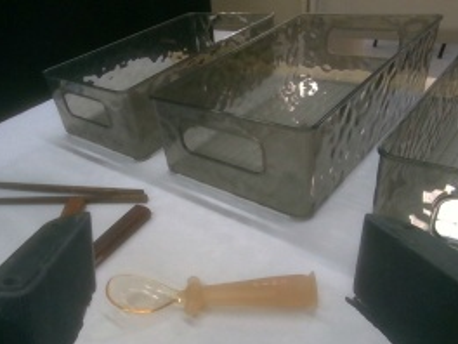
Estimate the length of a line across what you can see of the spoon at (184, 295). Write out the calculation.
True size ≈ 13.6 cm
Opposite edges: (108, 295), (316, 295)
Apparent size = 316 - 108 = 208 px
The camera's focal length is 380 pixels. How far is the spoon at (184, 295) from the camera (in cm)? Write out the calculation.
Depth = focal length · true size / apparent size = 380 · 13.6 / 208 = 24.8 cm
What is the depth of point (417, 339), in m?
0.073
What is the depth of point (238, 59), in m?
0.397
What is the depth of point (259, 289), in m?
0.229
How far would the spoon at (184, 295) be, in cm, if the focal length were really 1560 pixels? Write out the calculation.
Depth = focal length · true size / apparent size = 1560 · 13.6 / 208 = 102.0 cm
